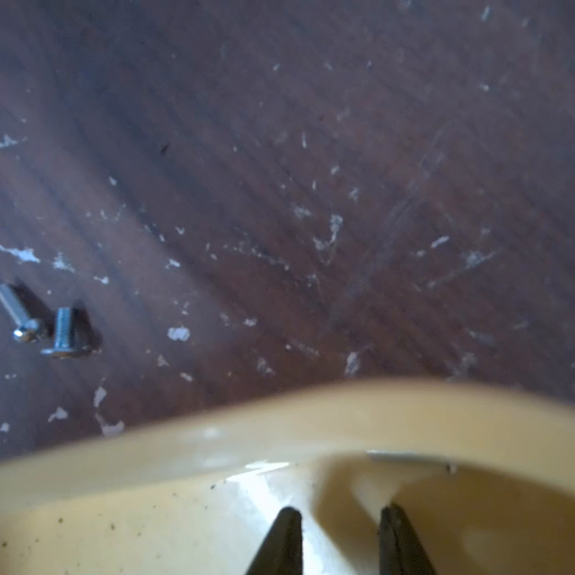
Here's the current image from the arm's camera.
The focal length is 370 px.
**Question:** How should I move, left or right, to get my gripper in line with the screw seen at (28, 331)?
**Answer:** Left.

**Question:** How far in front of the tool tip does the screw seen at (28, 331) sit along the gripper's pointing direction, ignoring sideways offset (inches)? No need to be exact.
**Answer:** ~2 in.

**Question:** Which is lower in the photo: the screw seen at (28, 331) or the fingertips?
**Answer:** The fingertips.

